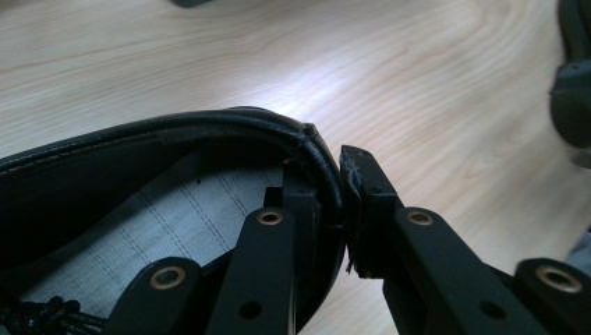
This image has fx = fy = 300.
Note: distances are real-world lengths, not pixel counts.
| point x=319, y=46 to point x=21, y=304 straight line | 9.8 inches. |
| point x=473, y=108 to point x=427, y=110 straight line | 2.4 inches. |
| point x=464, y=168 to point x=134, y=249 straight line | 10.8 inches. |
| point x=319, y=46 distance from viewpoint | 9.8 inches. |
| distance from camera to point x=427, y=110 | 10.9 inches. |
